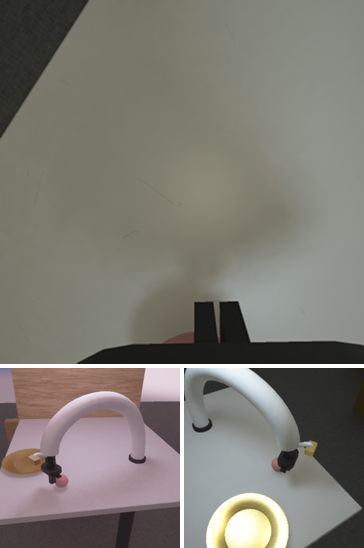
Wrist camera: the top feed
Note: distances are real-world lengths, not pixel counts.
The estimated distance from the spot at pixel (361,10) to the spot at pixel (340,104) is 45 mm.
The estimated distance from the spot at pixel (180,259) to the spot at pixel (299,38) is 126 mm.
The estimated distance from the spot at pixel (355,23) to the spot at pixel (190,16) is 80 mm.
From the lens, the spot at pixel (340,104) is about 146 mm away.
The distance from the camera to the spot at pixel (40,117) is 160 mm.
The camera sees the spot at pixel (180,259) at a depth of 158 mm.
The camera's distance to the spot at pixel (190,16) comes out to 150 mm.
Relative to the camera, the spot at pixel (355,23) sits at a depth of 143 mm.
